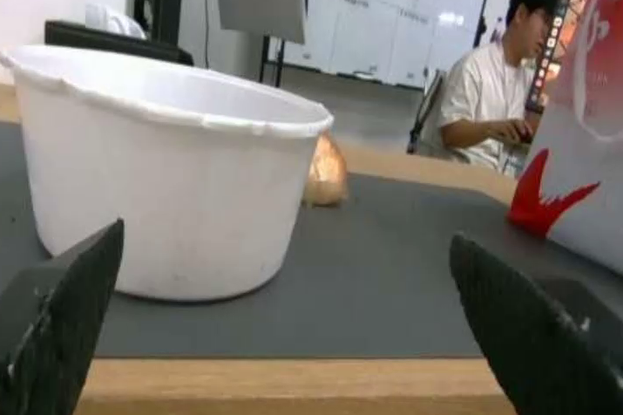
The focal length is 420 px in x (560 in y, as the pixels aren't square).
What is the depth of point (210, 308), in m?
0.283
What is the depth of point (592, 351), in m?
0.078
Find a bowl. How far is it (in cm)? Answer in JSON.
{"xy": [165, 186], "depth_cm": 24.0}
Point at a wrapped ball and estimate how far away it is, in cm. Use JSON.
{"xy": [327, 180], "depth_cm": 47.5}
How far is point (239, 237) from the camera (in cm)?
27.5
